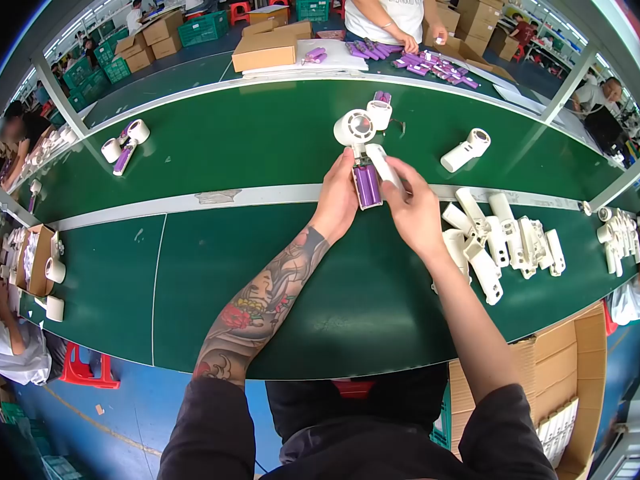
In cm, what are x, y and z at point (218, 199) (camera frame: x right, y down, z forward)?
(-19.7, -7.9, 44.2)

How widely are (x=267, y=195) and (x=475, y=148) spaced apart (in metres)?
0.485

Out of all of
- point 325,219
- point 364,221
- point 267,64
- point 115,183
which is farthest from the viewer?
point 267,64

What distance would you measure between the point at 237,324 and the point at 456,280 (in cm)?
29.3

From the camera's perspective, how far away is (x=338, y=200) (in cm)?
35.2

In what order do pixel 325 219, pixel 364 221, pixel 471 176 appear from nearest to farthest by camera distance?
pixel 325 219 < pixel 364 221 < pixel 471 176

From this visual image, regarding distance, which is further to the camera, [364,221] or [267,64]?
[267,64]

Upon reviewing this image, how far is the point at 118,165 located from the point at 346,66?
724 millimetres

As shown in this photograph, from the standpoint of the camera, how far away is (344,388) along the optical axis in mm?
645

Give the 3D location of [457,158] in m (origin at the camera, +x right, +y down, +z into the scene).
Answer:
(0.308, -0.187, 0.470)

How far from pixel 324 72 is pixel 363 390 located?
956 mm

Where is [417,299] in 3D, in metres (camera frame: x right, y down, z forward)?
(0.171, 0.105, 0.399)

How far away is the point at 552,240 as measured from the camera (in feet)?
1.261

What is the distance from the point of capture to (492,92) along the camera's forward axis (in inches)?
26.12

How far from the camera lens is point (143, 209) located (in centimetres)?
41.7

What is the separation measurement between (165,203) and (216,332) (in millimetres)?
312

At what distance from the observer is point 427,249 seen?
0.996 ft

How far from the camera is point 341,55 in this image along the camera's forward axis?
2.163 ft

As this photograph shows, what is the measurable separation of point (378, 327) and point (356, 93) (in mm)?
808

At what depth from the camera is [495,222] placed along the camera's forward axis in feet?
1.328

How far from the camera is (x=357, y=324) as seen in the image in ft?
1.178

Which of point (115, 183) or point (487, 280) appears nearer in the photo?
point (487, 280)
